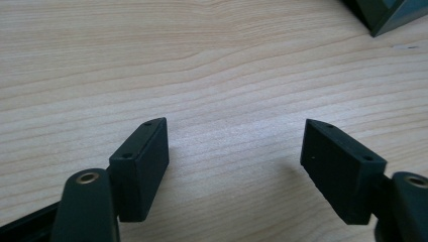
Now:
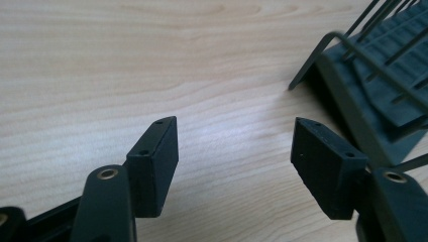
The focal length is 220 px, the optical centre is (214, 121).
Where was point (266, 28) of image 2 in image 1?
out of view
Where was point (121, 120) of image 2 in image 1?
[131, 92]
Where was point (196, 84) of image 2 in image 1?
[217, 52]
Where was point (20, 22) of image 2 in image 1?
out of view
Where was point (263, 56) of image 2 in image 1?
[297, 20]
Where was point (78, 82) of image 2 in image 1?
[86, 53]
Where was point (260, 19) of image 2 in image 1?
out of view
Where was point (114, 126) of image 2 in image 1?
[123, 99]
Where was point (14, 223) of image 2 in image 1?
on the gripper
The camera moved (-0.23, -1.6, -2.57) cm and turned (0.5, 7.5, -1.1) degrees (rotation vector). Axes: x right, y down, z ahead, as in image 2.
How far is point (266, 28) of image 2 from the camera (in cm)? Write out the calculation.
Match in image 1: out of view, so can't triangulate
Depth ≈ 22.4 cm
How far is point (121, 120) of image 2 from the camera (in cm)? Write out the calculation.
Match in image 1: (131, 92)
Lens distortion: small
Without the rotation = (131, 92) rotated by (-0.5, -7.5, 1.1) degrees = (97, 90)
Disparity in y = 90 - 120 = -30 px
Pixels from centre = 90 - 121 = -31 px
Depth = (focal length · move down - pixels from centre · move ahead) / disparity = (220 · (-1.6) - (-31) · (-2.57)) / (-30) = (-352 - 79.67) / (-30) = -431.67 / (-30) = 14.4 cm
